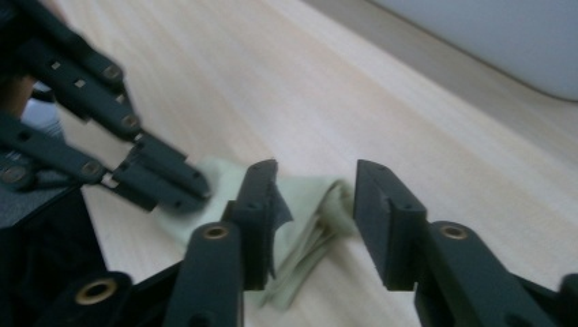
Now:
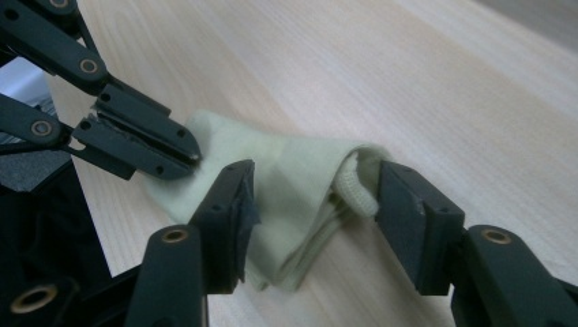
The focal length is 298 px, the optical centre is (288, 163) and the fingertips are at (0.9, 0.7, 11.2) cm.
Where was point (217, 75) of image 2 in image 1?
[220, 126]
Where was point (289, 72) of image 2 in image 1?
[282, 126]
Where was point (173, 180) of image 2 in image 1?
[186, 213]
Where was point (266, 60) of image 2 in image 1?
[262, 115]
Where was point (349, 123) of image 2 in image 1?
[331, 170]
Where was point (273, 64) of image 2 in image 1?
[268, 119]
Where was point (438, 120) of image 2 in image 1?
[400, 169]
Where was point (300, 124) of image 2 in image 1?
[291, 169]
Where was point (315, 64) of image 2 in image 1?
[303, 121]
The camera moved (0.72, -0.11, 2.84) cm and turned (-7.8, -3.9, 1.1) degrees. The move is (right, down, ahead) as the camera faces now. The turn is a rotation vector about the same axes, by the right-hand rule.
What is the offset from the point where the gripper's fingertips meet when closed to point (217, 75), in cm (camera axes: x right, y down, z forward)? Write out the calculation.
Same point in image 1: (220, 126)
Lens distortion: small
Corrected for the turn = (220, 126) rotated by (7.8, 3.9, -1.1) degrees = (238, 86)
Shift in x = 238 - 217 = 21 px
Pixels from centre = 238 - 288 = -50 px
Depth = (focal length * move right - pixels from centre * move ahead) / shift = (298 * 0.72 - (-50) * 2.84) / 21 = (214.56 - (-142)) / 21 = 356.56 / 21 = 17.0 cm
Right of the camera = (x - centre x) * depth / focal length = (217 - 288) * 17.0 / 298 = -4.1 cm
Down from the camera = (y - centre y) * depth / focal length = (75 - 163) * 17.0 / 298 = -5.0 cm
From the fingertips = (right, down, depth) - fingertips = (-4.1, -5.0, 17.0) - (0.9, 0.7, 11.2) = (-5.0, -5.7, 5.8) cm
If I closed now, would that point be between the fingertips? no
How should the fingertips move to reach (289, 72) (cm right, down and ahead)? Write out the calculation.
Same point in image 1: (282, 126)
Lens distortion: small
Corrected for the turn = (282, 126) rotated by (7.8, 3.9, -1.1) degrees = (301, 84)
Shift in x = 301 - 289 = 12 px
Pixels from centre = 301 - 288 = 13 px
Depth = (focal length * move right - pixels from centre * move ahead) / shift = (298 * 0.72 - 13 * 2.84) / 12 = (214.56 - 36.92) / 12 = 177.64 / 12 = 14.8 cm
Right of the camera = (x - centre x) * depth / focal length = (289 - 288) * 14.8 / 298 = 0.0 cm
Down from the camera = (y - centre y) * depth / focal length = (72 - 163) * 14.8 / 298 = -4.5 cm
From the fingertips = (right, down, depth) - fingertips = (0.0, -4.5, 14.8) - (0.9, 0.7, 11.2) = (-0.9, -5.2, 3.6) cm
If I closed now, would that point be between the fingertips? no
